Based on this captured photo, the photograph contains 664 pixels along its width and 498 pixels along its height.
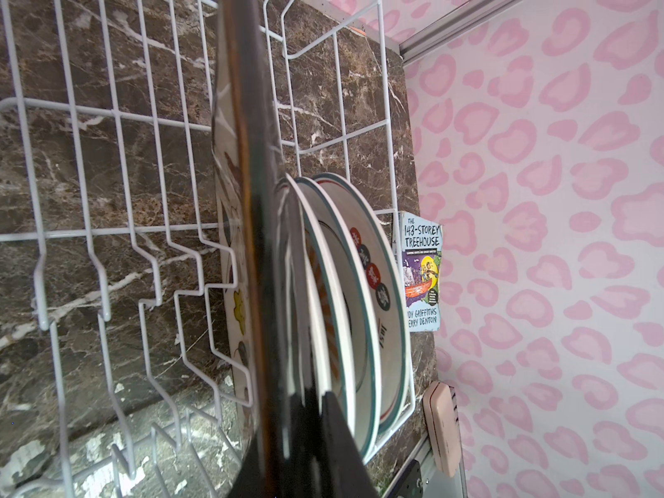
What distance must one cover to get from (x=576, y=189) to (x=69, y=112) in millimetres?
693

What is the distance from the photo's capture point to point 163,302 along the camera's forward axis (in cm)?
22.6

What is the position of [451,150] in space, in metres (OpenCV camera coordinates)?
(0.249, -0.195, 0.627)

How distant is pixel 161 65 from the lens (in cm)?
23.2

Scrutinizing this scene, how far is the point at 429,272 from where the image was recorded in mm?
565

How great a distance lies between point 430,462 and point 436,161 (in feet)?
1.937

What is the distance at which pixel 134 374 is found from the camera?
20.7 cm

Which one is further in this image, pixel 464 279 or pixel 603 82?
pixel 464 279

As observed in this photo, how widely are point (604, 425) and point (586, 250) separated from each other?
300mm

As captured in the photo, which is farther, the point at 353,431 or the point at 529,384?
the point at 529,384

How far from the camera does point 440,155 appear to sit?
0.643 metres

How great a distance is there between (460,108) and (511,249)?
28.3 cm

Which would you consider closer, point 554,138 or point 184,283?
point 184,283

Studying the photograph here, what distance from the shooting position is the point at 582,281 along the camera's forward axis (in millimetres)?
545

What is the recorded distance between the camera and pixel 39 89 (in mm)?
170

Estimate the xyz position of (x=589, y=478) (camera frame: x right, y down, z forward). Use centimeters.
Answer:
(48.2, 40.5, 59.1)

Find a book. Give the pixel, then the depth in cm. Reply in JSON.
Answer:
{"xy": [420, 271], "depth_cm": 54.2}

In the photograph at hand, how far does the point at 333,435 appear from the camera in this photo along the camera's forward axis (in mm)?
73
